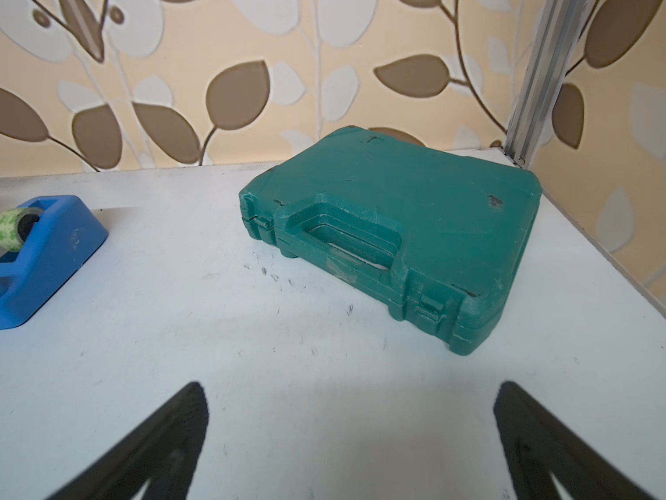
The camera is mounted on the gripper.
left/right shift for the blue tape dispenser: left 27.4 cm
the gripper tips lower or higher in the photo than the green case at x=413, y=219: lower
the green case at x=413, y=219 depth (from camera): 23.8 cm
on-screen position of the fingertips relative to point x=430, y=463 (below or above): above
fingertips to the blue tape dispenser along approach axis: 14.1 cm
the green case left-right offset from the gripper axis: right 5.0 cm
